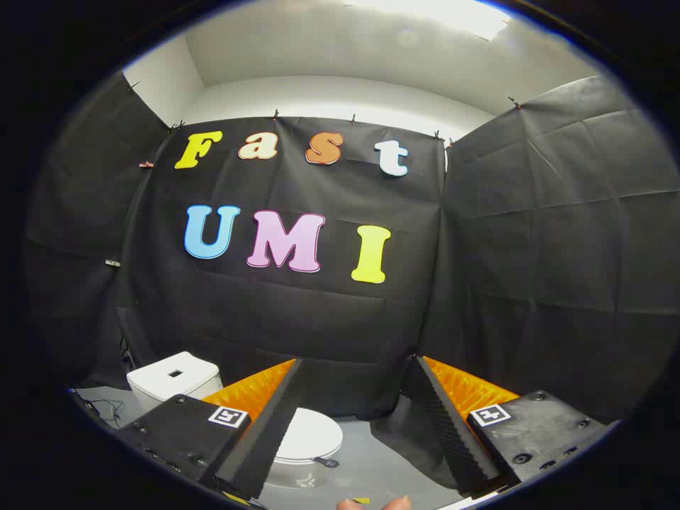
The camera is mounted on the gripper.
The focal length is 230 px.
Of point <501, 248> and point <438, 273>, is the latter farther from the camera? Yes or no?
Yes.
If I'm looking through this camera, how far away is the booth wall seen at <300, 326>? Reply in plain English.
The photo places the booth wall seen at <300, 326> at a depth of 106.7 centimeters.
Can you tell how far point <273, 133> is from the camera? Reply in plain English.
Judging by eye, point <273, 133> is 114.7 centimeters from the camera.
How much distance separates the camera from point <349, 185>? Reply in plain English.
The distance between the lens and point <349, 185> is 115.4 centimeters.
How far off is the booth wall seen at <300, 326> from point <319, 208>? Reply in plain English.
Point <319, 208> and the booth wall seen at <300, 326> are 67.8 centimeters apart.
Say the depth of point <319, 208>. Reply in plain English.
Relative to the camera, point <319, 208> sits at a depth of 113.3 centimeters.
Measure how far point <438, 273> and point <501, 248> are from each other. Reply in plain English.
The actual distance between point <438, 273> and point <501, 248> is close to 41.3 centimeters.
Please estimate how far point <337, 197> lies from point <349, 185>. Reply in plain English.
The 3D distance between point <337, 197> and point <349, 185> comes to 10.2 centimeters.
